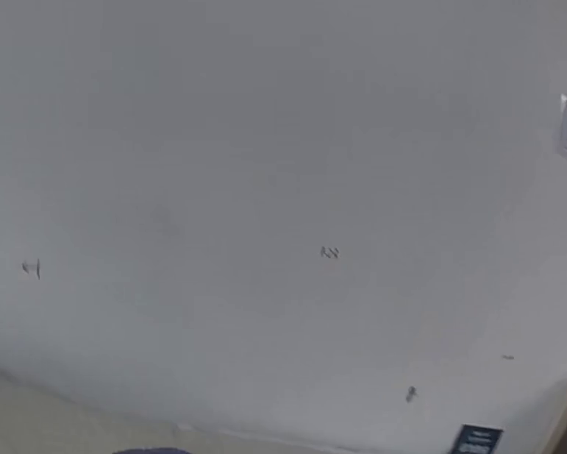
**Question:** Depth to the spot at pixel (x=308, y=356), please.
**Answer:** Its depth is about 94.6 cm.

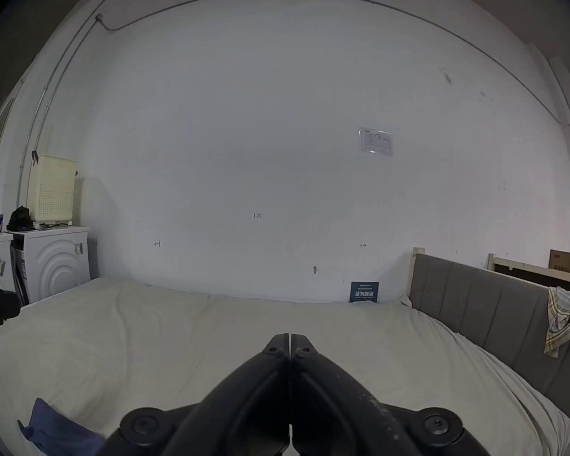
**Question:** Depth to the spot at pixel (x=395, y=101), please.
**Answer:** Its depth is about 113.5 cm.

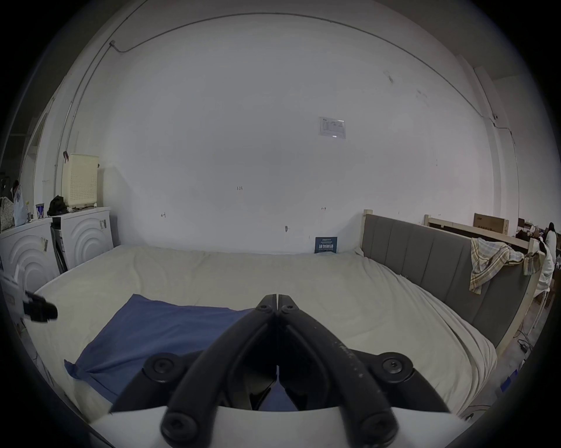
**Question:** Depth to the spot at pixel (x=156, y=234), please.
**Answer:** Its depth is about 111.8 cm.

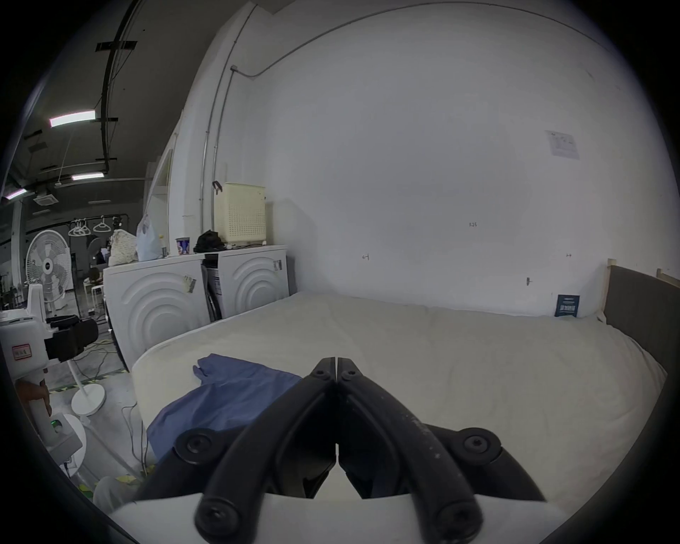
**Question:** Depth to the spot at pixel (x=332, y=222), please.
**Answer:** Its depth is about 135.7 cm.

